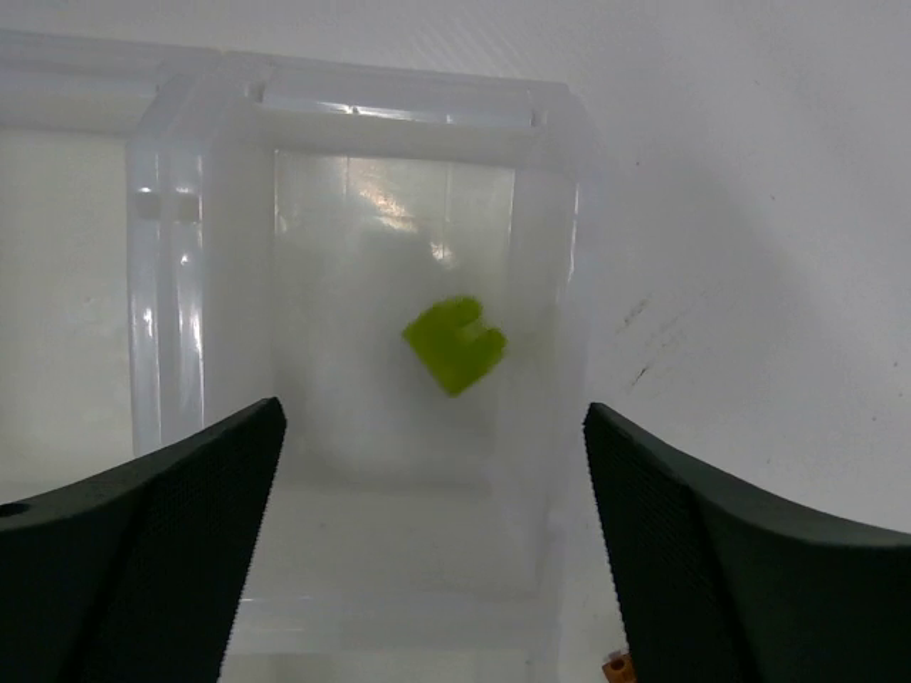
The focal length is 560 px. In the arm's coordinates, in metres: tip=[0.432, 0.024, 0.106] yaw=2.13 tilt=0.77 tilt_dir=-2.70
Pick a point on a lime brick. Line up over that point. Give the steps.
Lime brick: at (456, 342)
Where the gripper would land: (416, 360)
Gap right in the picture ≈ 0.017 m
Gap up in the picture ≈ 0.009 m
Picture right, in the arm's axes = (cos(yaw), sin(yaw)) = (cos(2.13), sin(2.13)) = (-0.531, 0.848)
Picture up, in the arm's axes = (-sin(yaw), cos(yaw)) = (-0.848, -0.531)
Move = gap right · picture right + gap up · picture up = 0.017 · (-0.531, 0.848) + 0.009 · (-0.848, -0.531) = (-0.017, 0.010) m
New position = tip + move = (0.432, 0.024) + (-0.017, 0.010) = (0.415, 0.034) m
Length of the move = √((-0.017)² + 0.010²) = 0.01972 m
Already lined up (within 0.02 m)? 0.01972 < 0.02, so yes
